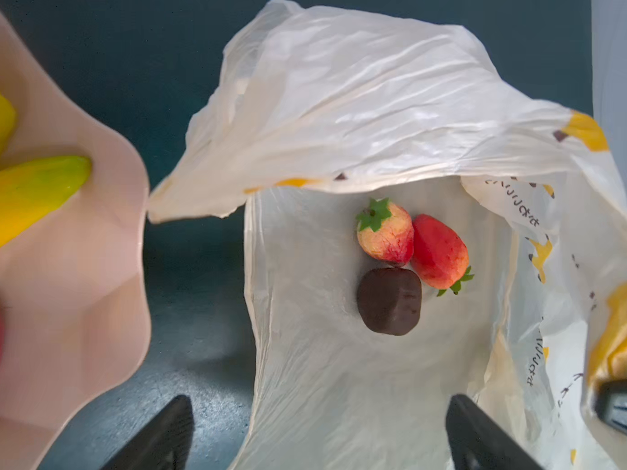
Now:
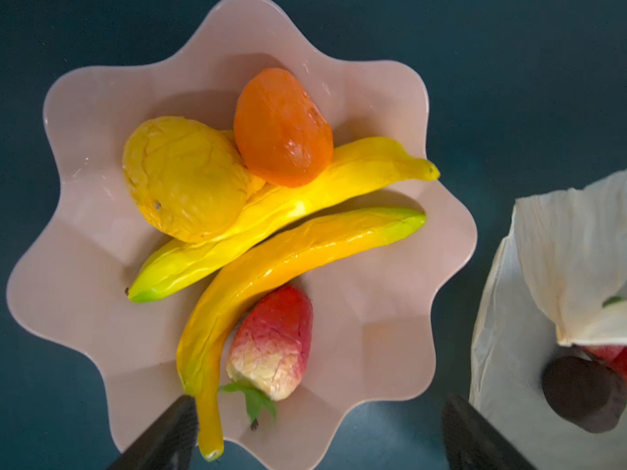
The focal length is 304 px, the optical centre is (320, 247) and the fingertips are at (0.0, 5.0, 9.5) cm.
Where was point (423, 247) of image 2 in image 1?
[108, 196]
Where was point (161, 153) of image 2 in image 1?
out of view
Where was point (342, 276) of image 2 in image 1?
[43, 263]
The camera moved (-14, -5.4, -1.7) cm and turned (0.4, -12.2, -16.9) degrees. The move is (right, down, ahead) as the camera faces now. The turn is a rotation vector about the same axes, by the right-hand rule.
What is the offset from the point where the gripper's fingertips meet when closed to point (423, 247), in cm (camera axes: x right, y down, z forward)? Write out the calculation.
In image 1: (108, 196)
Lens distortion: small
Corrected for the turn = (108, 196) rotated by (-0.4, 12.2, 16.9) degrees = (212, 159)
Shift in x = 212 - 423 = -211 px
Pixels from centre = 212 - 320 = -108 px
Depth = (focal length * move right - pixels from centre * move ahead) / shift = (304 * (-14) - (-108) * (-1.7)) / (-211) = (-4256 - 183.6) / (-211) = -4439.6 / (-211) = 21.0 cm
Right of the camera = (x - centre x) * depth / focal length = (423 - 320) * 21.0 / 304 = 7.1 cm
Down from the camera = (y - centre y) * depth / focal length = (247 - 247) * 21.0 / 304 = 0.0 cm
From the fingertips = (right, down, depth) - fingertips = (7.1, 0.0, 21.0) - (0.0, 5.0, 9.5) = (7.1, -5.0, 11.5) cm
If I closed now, would that point be between the fingertips? no
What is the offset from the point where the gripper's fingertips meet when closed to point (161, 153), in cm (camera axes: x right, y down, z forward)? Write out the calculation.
In image 1: out of view, so can't triangulate
Depth by eye ~ 14.2 cm
Right of the camera ~ -7.4 cm
Down from the camera ~ -4.1 cm
From the fingertips = (right, down, depth) - fingertips = (-7.4, -4.1, 14.2) - (0.0, 5.0, 9.5) = (-7.4, -9.1, 4.7) cm
If I closed now, would that point be between the fingertips? no
